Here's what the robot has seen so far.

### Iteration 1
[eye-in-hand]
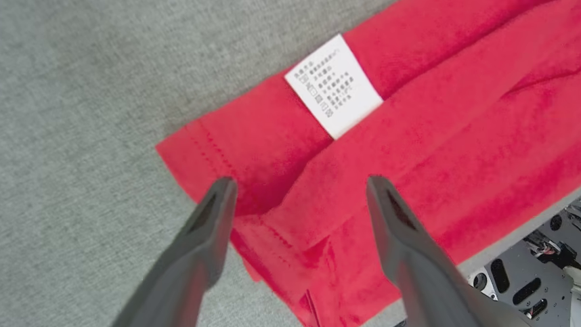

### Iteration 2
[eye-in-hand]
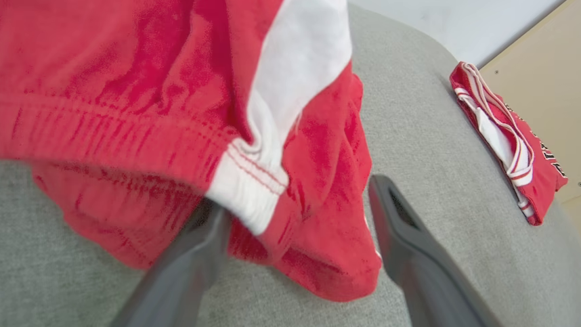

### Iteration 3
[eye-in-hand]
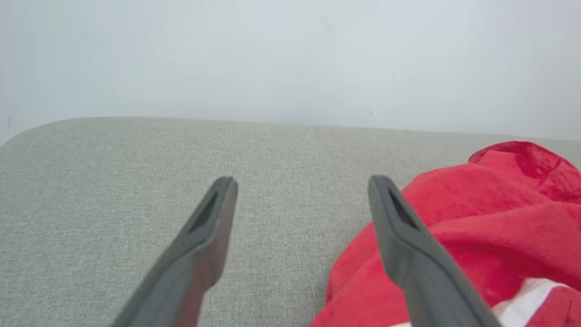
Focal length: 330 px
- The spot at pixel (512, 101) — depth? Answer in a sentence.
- The spot at pixel (512, 101) lies at roughly 30.9in from the camera.
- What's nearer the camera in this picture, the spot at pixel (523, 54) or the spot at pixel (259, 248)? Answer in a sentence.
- Looking at the spot at pixel (523, 54) and the spot at pixel (259, 248), what sits nearer the lens is the spot at pixel (259, 248).
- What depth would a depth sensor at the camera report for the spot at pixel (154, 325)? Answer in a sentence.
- The distance from the camera to the spot at pixel (154, 325) is 2.4in.
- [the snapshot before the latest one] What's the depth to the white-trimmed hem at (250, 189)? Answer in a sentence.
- The range from the camera to the white-trimmed hem at (250, 189) is 3.5in.
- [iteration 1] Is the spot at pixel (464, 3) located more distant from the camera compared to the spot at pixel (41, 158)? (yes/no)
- yes
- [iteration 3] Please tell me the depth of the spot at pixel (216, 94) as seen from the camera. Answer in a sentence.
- The camera sees the spot at pixel (216, 94) at a depth of 26.4in.
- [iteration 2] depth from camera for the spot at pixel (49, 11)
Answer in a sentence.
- Seen from the camera, the spot at pixel (49, 11) lies at a depth of 3.2in.
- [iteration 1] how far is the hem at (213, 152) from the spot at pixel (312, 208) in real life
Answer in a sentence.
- The distance of the spot at pixel (312, 208) from the hem at (213, 152) is about 1.6in.
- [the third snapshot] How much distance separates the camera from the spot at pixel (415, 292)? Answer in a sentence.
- Along the camera's viewing axis, the spot at pixel (415, 292) is 2.9in out.
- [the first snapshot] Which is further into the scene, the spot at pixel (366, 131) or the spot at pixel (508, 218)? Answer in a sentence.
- Comparing how far the spot at pixel (366, 131) and the spot at pixel (508, 218) are from the camera, the farther is the spot at pixel (508, 218).
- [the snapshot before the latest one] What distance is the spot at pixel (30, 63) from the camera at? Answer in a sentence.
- Seen from the camera, the spot at pixel (30, 63) lies at a depth of 3.1in.
